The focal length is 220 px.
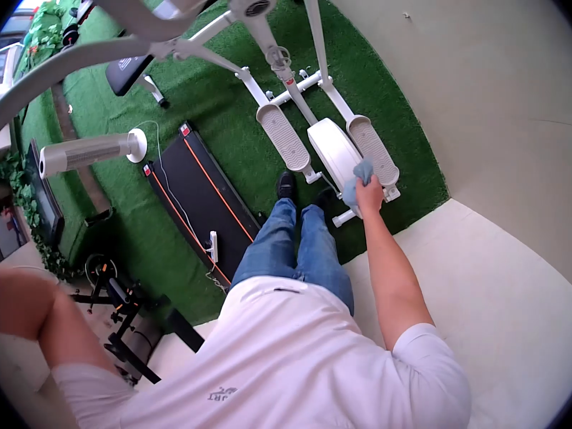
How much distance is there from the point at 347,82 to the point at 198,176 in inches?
41.73

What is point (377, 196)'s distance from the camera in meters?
0.55

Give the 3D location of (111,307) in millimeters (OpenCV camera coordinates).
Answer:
(-1786, 964, 1566)

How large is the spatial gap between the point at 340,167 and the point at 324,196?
0.55 m

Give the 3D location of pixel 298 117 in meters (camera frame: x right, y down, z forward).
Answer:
(0.069, -0.556, 1.179)

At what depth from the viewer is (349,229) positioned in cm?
134.4

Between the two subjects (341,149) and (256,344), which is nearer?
(256,344)

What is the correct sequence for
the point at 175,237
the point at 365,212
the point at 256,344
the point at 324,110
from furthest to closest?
1. the point at 175,237
2. the point at 324,110
3. the point at 365,212
4. the point at 256,344

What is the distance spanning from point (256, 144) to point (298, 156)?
1.264 feet

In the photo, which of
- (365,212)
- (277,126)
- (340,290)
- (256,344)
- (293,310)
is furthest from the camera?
(277,126)

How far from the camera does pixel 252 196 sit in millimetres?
1394

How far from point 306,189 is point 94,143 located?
1969 millimetres

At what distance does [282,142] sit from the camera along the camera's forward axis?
1.00 meters

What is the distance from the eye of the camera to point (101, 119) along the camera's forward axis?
1276 mm

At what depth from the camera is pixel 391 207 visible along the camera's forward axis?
4.385 feet

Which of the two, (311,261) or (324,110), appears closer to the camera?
(311,261)

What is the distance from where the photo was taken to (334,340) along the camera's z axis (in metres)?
0.26

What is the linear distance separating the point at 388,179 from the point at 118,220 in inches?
82.23

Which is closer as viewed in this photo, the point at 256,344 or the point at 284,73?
the point at 256,344

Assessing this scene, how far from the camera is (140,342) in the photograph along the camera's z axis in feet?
5.79

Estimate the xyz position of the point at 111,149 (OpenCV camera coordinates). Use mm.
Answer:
(-1447, -527, 1343)

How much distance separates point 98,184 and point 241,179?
142.2cm

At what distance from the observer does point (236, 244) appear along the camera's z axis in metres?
1.36
